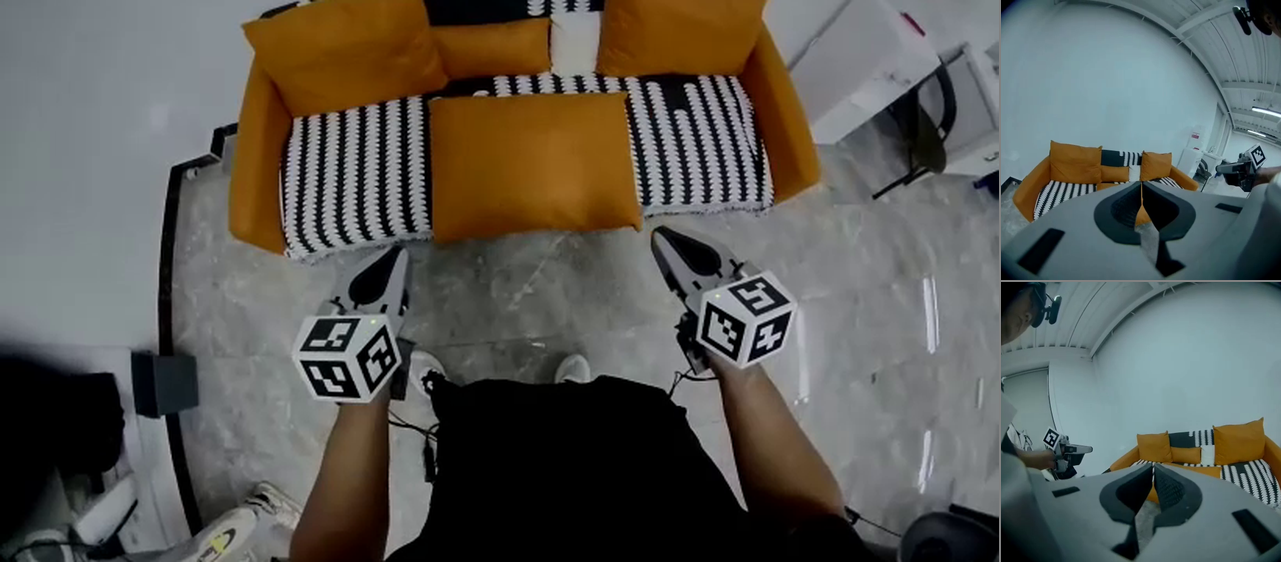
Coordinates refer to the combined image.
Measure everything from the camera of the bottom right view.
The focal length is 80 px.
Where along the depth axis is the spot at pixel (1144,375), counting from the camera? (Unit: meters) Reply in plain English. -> The distance between the lens and the spot at pixel (1144,375) is 1.034 meters.
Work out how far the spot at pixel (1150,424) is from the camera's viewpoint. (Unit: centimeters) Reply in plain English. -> The spot at pixel (1150,424) has a depth from the camera of 119.1 centimeters.
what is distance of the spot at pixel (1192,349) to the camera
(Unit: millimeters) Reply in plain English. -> The spot at pixel (1192,349) is at a depth of 590 millimeters.
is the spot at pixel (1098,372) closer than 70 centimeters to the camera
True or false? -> false
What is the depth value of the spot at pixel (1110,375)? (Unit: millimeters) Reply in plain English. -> The z-distance from the camera to the spot at pixel (1110,375) is 1463 millimeters.
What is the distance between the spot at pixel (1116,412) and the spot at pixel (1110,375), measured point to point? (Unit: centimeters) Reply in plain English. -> Measured point to point, the spot at pixel (1116,412) and the spot at pixel (1110,375) are 73.7 centimeters apart.
